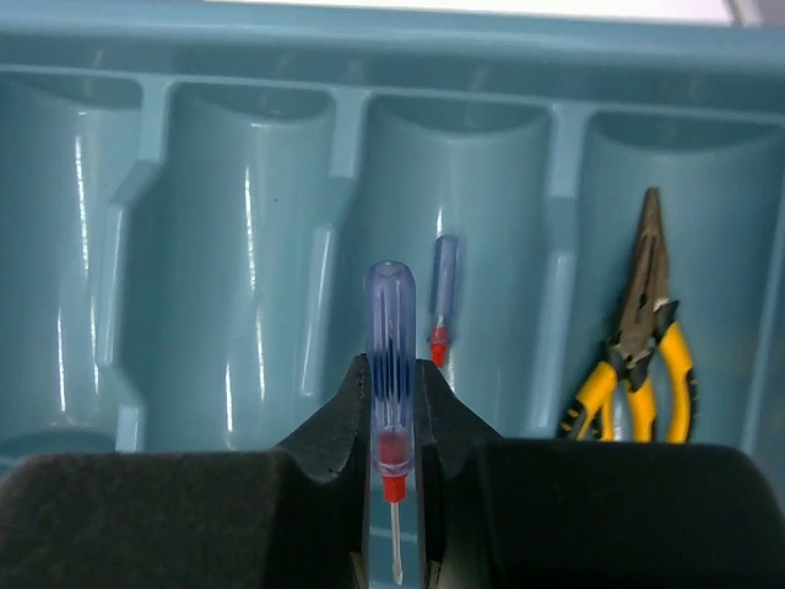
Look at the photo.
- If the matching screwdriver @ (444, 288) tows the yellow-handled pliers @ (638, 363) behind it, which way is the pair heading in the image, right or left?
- left
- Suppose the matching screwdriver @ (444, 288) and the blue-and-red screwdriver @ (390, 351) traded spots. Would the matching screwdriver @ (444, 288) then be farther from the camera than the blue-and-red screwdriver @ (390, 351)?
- no
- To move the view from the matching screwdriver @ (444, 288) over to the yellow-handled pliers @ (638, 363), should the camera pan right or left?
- right
